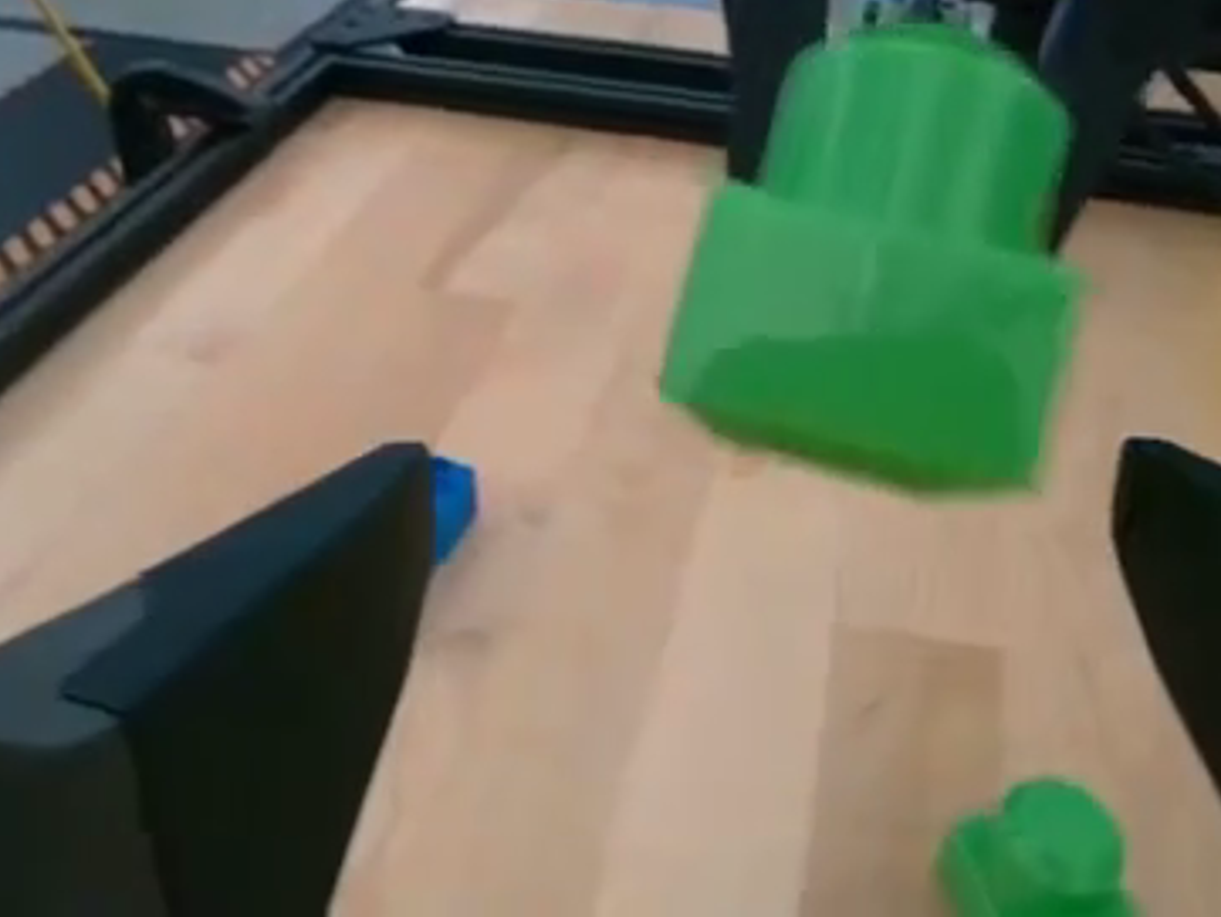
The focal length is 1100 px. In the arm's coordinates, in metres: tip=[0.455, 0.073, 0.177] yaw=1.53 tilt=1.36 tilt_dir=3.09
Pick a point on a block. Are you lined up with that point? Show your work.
Block: pixel (881, 302)
Going straight down, the gripper lands at: (770, 508)
Gap right in the image ~ 0.006 m
Gap up in the image ~ -0.006 m, ignoring height (the point only appears above the landing spot because of the viewpoint)
Image right, in the arm's axes = (cos(yaw), sin(yaw)) = (cos(1.53), sin(1.53)) = (0.041, 0.999)
Image up, in the arm's axes = (-sin(yaw), cos(yaw)) = (-0.999, 0.041)
Move = gap right * image right + gap up * image up = 0.006 * (0.041, 0.999) + (-0.006) * (-0.999, 0.041) = (0.006, 0.006) m
Goal = tip + move = (0.455, 0.073) + (0.006, 0.006) = (0.461, 0.079) m
Distance to move = sqrt(0.006**2 + 0.006**2) = 0.008 m
Lined up (within 0.02 m)? 0.008 < 0.02, so yes
